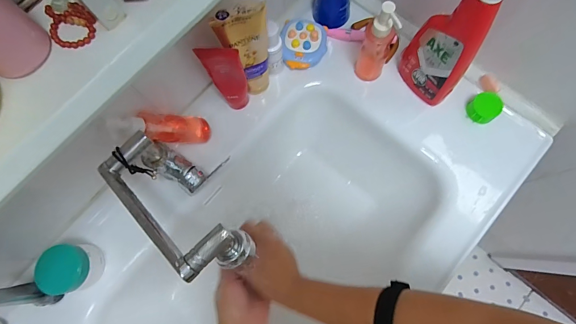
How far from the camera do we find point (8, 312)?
1.647 feet

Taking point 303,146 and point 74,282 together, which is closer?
point 74,282

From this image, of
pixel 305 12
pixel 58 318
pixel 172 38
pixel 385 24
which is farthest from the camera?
pixel 305 12

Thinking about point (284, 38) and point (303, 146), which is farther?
point (303, 146)

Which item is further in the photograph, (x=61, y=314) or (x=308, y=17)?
(x=308, y=17)

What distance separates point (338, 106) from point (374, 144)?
0.10 m

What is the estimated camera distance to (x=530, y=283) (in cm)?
114.3

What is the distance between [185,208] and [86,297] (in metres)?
0.21

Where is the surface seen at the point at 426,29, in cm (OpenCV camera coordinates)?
(19.9, -19.0, 46.4)

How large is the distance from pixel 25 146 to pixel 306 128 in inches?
18.20

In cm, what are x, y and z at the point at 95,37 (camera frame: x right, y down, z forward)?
(-14.4, -9.3, 24.2)

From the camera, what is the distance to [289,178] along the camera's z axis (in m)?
0.65

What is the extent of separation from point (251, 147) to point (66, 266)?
1.126 ft

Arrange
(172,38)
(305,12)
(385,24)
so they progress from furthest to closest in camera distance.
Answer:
(305,12) → (385,24) → (172,38)

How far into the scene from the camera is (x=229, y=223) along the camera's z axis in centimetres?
61.8

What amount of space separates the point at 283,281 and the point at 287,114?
325 mm

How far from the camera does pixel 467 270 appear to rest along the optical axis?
1.18 metres

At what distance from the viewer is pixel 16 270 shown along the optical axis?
0.50m

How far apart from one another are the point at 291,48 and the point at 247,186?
10.49 inches

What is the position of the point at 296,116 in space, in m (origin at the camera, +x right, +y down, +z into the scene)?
(0.016, -0.087, 0.628)

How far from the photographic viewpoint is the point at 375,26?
45.4 cm

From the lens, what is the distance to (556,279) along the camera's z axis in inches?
42.85

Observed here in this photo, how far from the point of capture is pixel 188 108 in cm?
56.5
